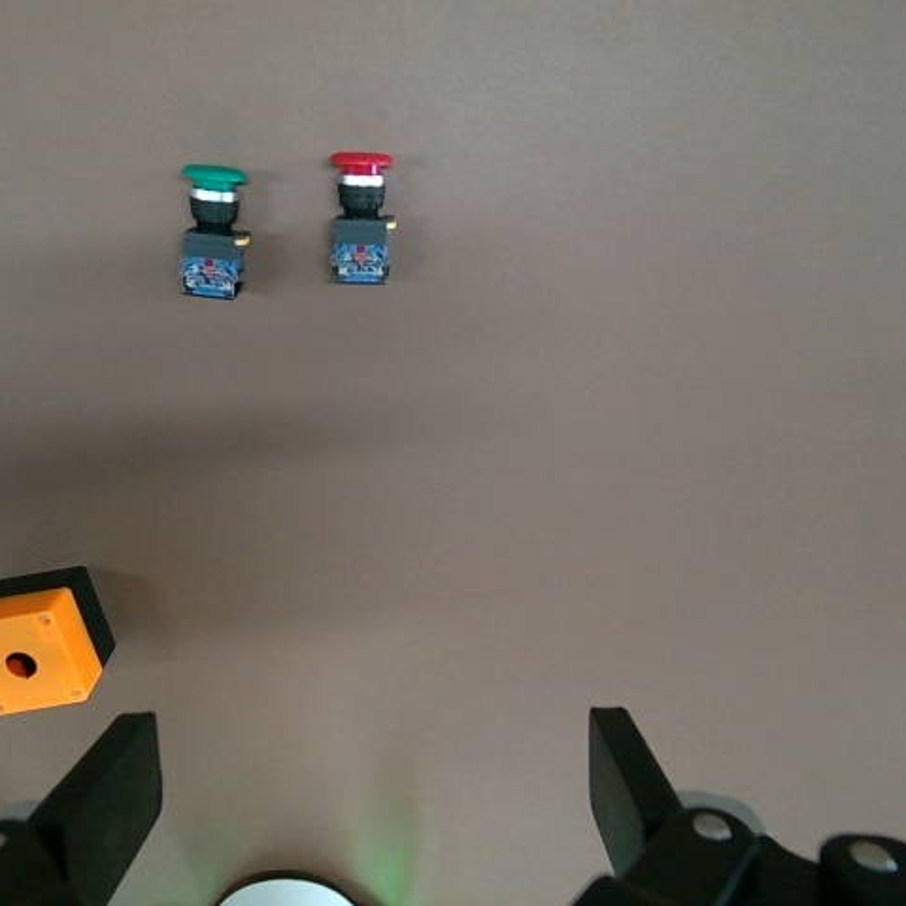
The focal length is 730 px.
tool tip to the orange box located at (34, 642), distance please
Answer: 44 cm
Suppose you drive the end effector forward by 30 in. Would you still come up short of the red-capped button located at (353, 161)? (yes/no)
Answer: no
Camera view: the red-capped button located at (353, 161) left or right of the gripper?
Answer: left
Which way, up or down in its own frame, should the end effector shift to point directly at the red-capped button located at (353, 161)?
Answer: up
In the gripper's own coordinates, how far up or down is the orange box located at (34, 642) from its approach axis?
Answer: down 11 cm
